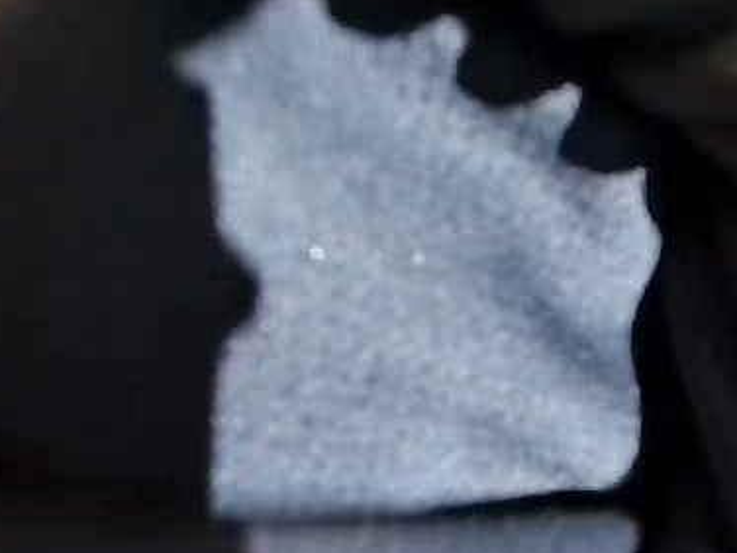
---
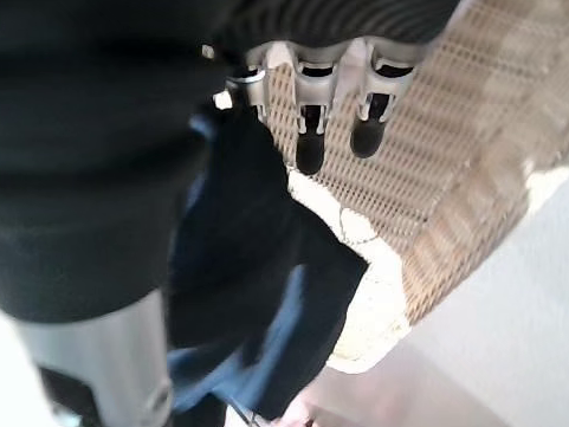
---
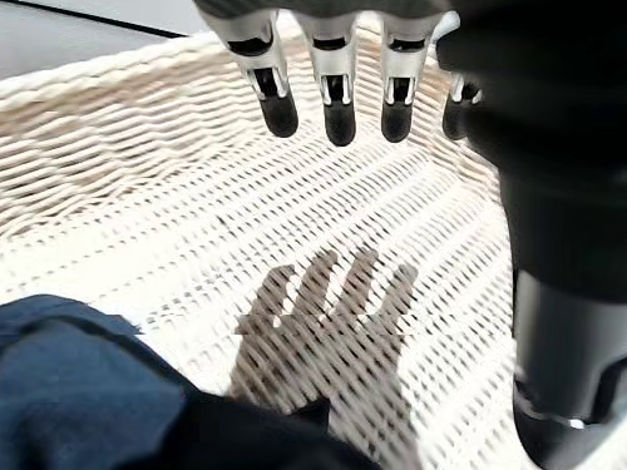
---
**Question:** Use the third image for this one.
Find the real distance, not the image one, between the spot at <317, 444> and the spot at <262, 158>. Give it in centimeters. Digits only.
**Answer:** 22.2

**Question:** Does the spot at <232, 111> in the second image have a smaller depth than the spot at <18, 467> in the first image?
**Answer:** no

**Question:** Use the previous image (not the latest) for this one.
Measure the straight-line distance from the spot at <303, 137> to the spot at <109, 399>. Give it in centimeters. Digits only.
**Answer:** 13.9

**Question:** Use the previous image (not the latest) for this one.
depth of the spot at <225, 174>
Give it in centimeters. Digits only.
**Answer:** 14.1

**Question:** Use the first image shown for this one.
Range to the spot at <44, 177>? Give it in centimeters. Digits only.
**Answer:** 6.7

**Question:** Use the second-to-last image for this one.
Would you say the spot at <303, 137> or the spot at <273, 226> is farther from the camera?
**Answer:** spot at <303, 137>

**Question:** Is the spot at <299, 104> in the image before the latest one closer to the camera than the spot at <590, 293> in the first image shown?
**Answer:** no

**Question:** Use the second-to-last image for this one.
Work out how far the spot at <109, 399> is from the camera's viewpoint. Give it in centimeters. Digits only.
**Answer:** 7.1

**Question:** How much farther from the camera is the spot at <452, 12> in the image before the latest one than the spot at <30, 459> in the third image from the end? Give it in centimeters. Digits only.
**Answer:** 2.7

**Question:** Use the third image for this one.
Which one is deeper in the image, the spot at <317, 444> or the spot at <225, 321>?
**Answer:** spot at <225, 321>

